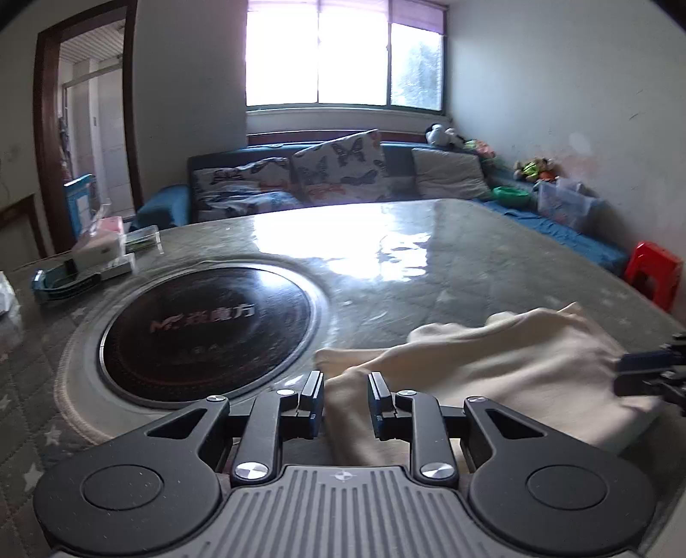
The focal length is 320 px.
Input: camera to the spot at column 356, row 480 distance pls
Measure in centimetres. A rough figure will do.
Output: 6 cm
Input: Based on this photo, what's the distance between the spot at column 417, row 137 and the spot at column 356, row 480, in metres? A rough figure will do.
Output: 2.90 m
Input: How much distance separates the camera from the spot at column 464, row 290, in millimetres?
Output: 340 mm
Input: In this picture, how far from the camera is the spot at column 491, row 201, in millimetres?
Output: 2036 mm
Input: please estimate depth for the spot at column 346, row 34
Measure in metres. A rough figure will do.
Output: 2.16 m
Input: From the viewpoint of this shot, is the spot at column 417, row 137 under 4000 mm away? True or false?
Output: true
